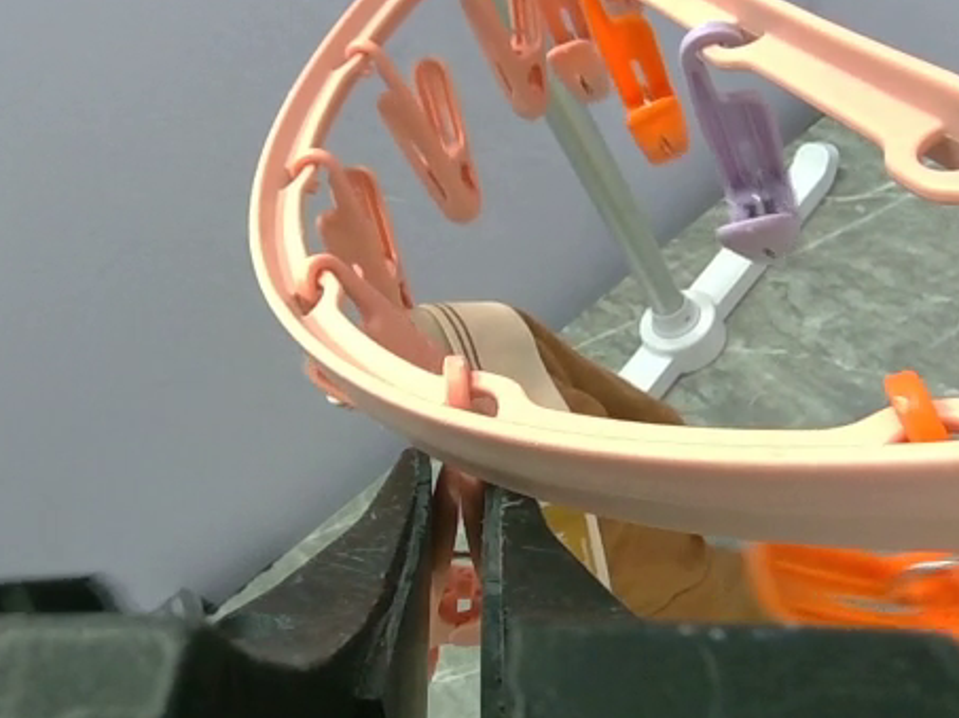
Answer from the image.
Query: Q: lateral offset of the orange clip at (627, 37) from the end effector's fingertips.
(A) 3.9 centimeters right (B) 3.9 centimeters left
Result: A
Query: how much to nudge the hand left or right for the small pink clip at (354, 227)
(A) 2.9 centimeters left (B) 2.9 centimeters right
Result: A
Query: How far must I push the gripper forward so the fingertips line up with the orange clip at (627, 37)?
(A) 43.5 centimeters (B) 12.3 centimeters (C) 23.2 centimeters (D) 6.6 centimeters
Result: B
